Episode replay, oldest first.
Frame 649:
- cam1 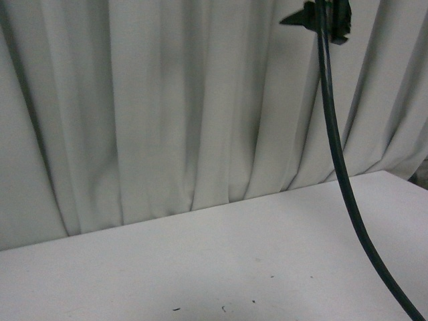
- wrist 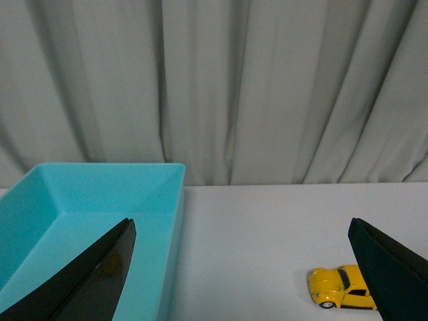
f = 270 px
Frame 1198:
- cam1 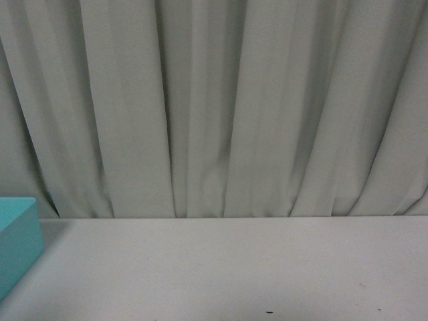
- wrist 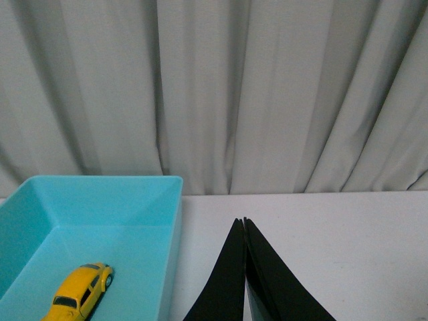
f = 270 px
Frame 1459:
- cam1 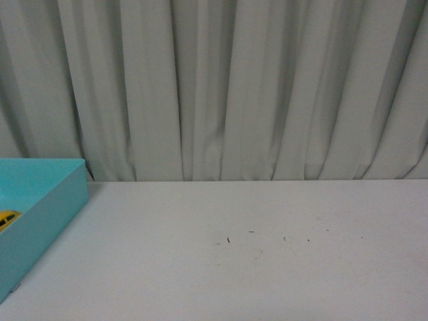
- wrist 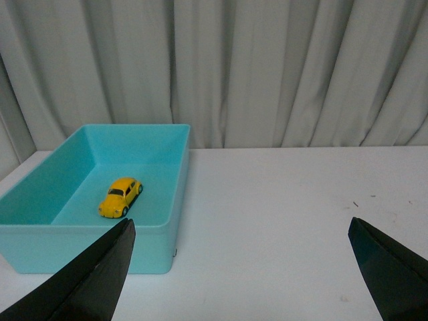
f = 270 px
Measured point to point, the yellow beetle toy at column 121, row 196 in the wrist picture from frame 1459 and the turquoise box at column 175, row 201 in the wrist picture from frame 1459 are 5.3 inches apart.
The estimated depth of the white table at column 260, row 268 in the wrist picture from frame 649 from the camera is 14.9 inches.
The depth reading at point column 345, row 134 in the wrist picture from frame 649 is 18.8 inches.
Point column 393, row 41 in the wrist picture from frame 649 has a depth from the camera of 15.6 inches.
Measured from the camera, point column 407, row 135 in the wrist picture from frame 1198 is 17.3 inches away.
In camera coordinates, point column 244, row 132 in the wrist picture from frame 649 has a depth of 18.1 inches.
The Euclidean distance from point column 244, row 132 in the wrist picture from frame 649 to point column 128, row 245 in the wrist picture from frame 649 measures 15.2 inches.
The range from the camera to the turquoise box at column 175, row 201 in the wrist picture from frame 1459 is 14.3 inches.
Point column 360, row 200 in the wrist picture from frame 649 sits 19.9 inches from the camera.
